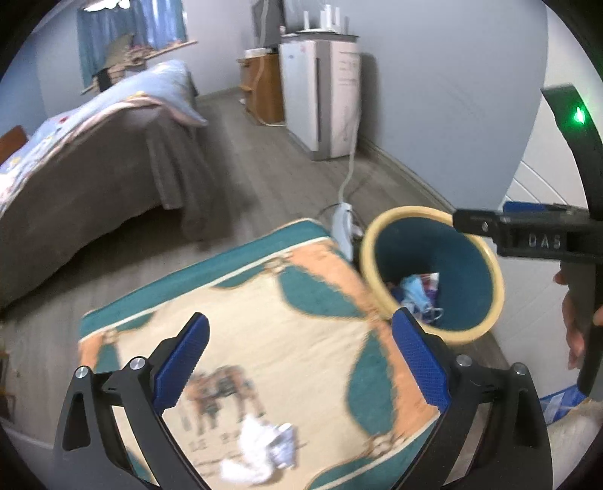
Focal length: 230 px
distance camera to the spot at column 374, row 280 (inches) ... 11.4
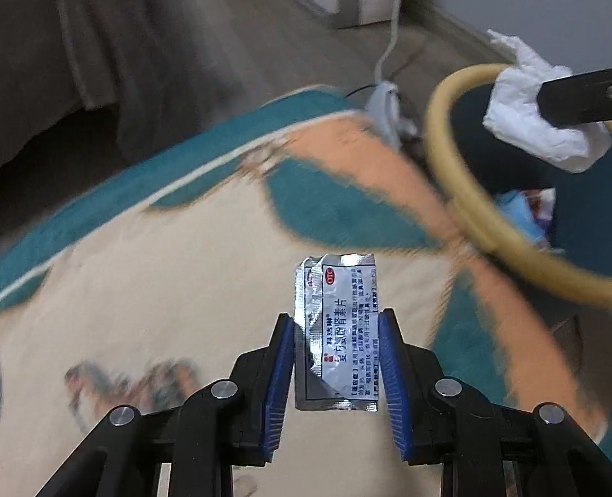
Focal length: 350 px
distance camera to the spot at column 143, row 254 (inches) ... 9.6
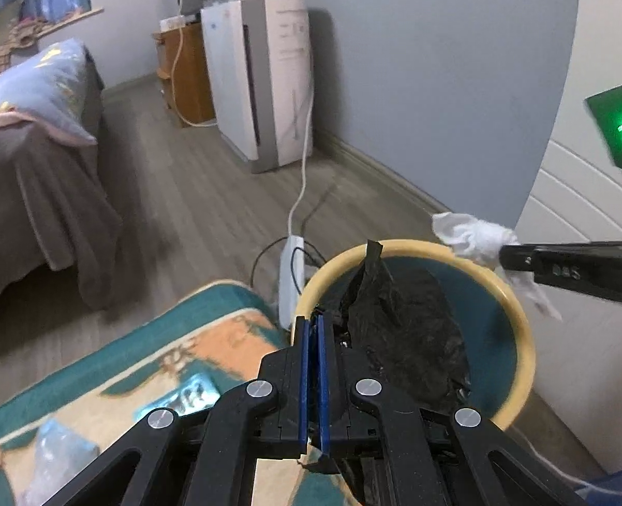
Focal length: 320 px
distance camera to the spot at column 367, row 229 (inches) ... 31.7
